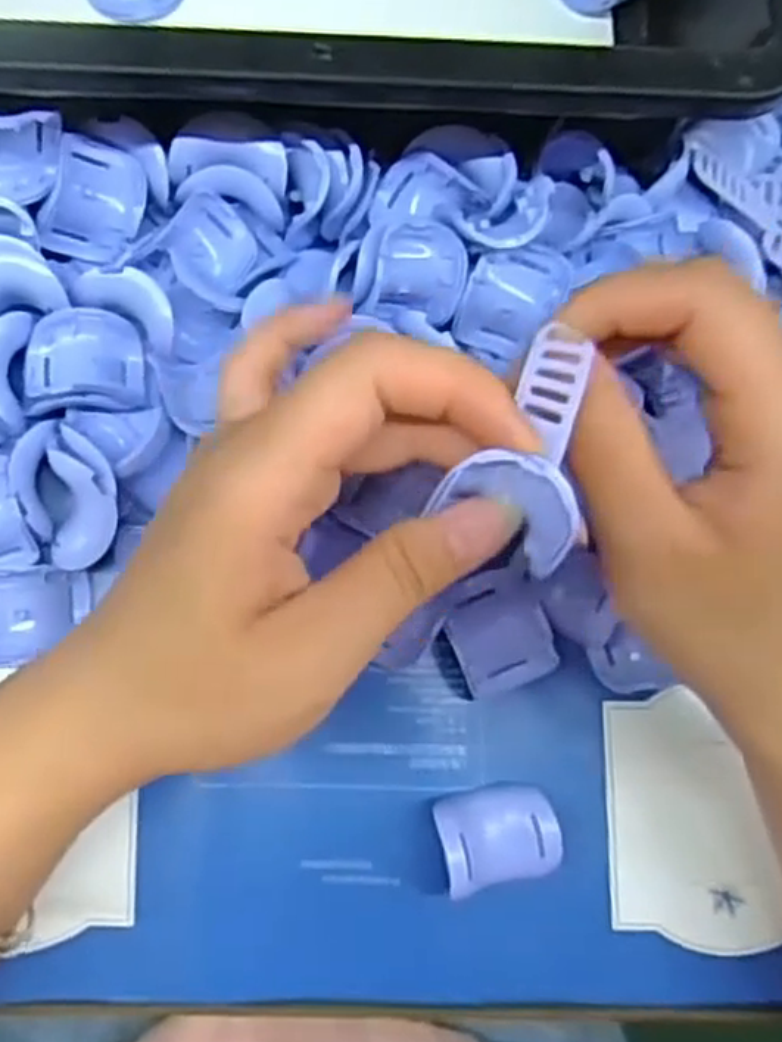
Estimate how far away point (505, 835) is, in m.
0.30
